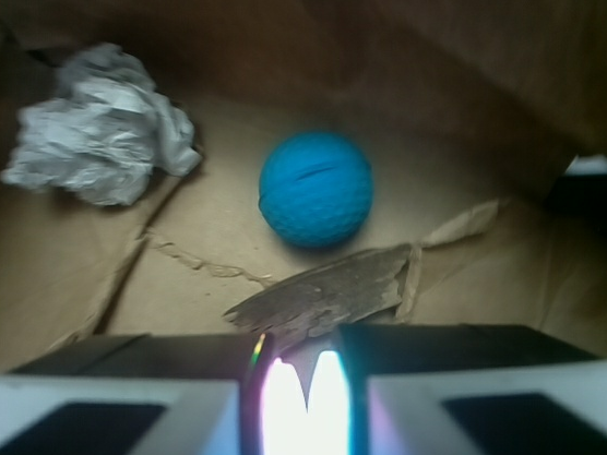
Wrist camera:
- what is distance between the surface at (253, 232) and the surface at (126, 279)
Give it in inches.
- Roughly 2.2 in.
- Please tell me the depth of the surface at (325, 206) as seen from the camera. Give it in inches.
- Roughly 4.7 in.
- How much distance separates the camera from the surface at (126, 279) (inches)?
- Roughly 5.5 in.
